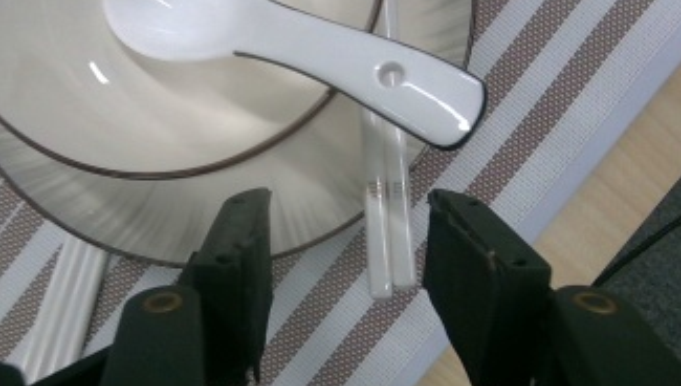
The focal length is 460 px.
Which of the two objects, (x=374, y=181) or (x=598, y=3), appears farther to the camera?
(x=598, y=3)

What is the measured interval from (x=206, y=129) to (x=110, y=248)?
0.169 feet

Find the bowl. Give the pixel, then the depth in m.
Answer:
(51,99), 0.123 m

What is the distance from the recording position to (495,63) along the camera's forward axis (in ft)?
0.623

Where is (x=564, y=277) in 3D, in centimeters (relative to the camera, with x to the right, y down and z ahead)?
(9.9, 3.8, 20.9)

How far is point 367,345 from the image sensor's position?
18.6 centimetres

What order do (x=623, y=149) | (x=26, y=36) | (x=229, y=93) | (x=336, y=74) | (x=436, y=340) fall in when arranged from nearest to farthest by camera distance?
(x=336, y=74), (x=26, y=36), (x=229, y=93), (x=436, y=340), (x=623, y=149)

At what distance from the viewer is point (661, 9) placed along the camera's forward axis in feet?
0.637

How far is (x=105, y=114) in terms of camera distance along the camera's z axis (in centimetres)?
13.8

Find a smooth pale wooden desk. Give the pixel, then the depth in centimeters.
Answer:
(640,194), 21.2 centimeters

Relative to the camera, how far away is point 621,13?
193mm

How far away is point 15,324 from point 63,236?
0.041 meters

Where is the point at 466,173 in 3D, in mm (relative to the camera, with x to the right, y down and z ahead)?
(51, -8, 190)

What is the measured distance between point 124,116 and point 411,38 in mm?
107

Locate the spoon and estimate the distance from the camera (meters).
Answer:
(283, 36), 0.117 meters

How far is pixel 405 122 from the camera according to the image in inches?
3.96

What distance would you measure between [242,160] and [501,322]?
0.211ft

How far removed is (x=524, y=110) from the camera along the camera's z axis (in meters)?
0.191

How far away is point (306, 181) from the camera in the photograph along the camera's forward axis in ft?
0.564

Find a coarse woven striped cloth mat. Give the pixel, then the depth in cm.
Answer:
(533, 99), 19.1 cm

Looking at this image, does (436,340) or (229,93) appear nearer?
(229,93)
